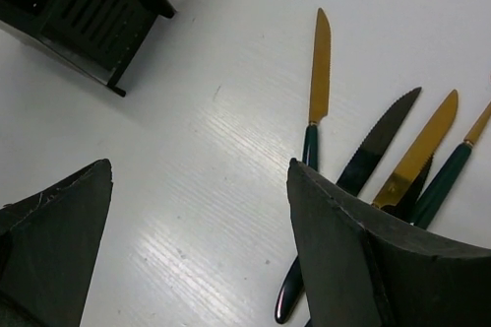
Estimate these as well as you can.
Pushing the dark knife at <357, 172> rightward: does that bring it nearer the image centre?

No.

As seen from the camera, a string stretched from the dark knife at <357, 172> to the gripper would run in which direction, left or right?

Left.

